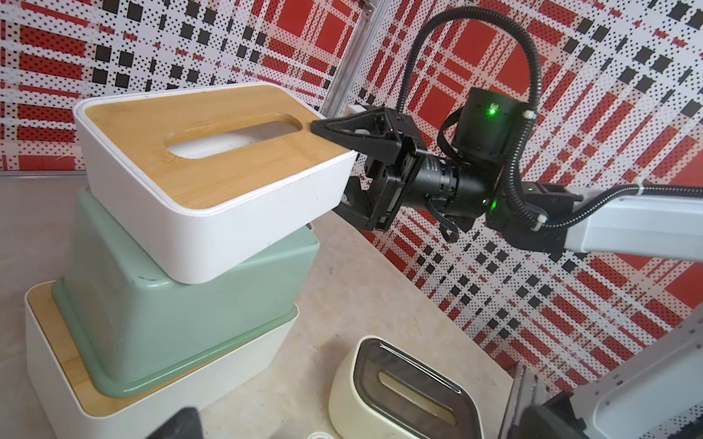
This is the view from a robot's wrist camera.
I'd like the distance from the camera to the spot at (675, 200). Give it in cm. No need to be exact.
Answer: about 29 cm
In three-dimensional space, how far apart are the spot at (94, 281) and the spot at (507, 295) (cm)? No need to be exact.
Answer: about 74 cm
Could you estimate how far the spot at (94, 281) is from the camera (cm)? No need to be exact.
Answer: about 22 cm
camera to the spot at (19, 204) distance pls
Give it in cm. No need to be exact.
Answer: about 43 cm
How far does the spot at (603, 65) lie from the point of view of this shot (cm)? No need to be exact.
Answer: about 60 cm
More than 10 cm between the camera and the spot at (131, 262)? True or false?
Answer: true
